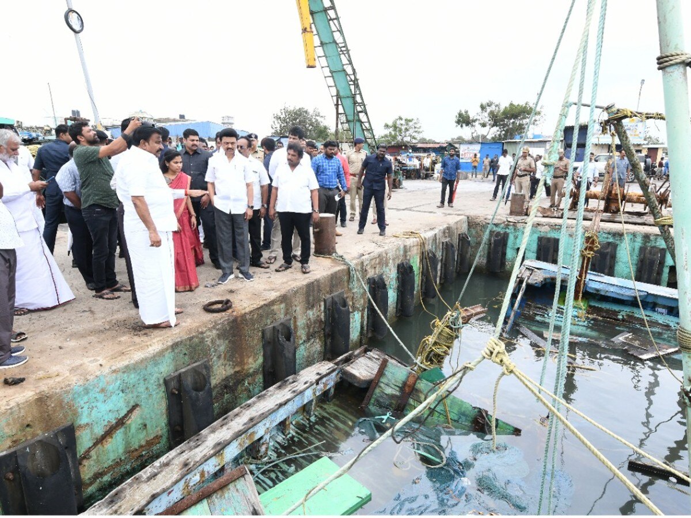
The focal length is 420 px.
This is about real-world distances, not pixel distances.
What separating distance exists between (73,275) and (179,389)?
2.60 meters

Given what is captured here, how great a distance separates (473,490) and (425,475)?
0.41m

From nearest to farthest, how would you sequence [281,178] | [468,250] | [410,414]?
[410,414] < [281,178] < [468,250]

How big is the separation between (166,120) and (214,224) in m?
34.7

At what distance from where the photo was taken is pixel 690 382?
6.89 feet

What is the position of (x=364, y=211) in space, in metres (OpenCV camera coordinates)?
(0.36, -0.88, 7.82)

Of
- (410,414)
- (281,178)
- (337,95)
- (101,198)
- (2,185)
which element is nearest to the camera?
(410,414)

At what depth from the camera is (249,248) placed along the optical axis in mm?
5184

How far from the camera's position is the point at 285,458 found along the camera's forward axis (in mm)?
3846

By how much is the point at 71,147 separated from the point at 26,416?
338cm

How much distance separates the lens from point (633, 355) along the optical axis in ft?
20.0

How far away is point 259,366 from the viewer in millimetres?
4426

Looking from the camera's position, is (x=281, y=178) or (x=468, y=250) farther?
(x=468, y=250)

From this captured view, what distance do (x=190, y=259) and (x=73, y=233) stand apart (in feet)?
4.04

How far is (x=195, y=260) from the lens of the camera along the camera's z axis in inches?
225

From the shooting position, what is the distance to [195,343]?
3658 millimetres

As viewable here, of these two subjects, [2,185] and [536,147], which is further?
[536,147]

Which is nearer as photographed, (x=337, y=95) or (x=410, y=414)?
(x=410, y=414)

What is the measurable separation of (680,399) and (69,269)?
775cm

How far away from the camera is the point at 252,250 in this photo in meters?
5.74

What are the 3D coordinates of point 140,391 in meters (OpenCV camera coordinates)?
(-1.58, 1.02, 3.27)

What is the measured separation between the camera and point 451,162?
1054 cm

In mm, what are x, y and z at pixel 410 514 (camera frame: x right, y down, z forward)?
(506, 1979, 3289)
